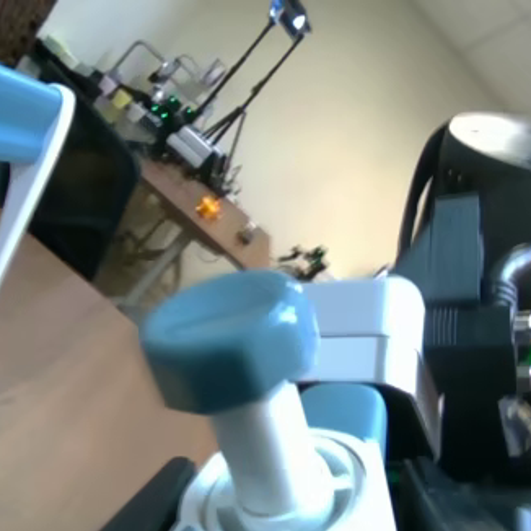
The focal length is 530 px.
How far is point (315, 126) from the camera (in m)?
3.922
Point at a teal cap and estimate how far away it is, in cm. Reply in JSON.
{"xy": [232, 336], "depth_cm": 5.7}
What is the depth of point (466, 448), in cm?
14.6
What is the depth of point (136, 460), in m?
0.616
